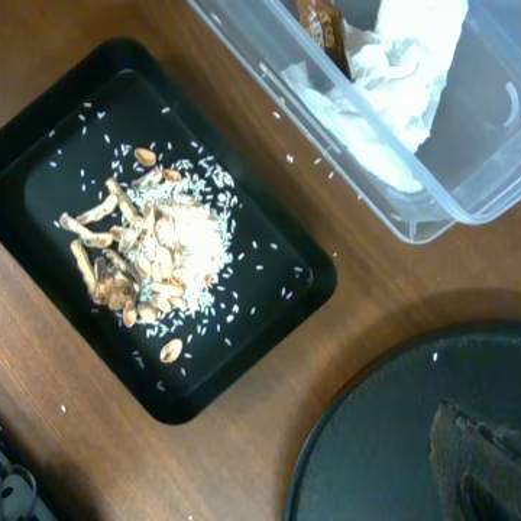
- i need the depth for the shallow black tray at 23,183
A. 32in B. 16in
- B.
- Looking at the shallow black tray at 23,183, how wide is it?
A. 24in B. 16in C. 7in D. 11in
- D.
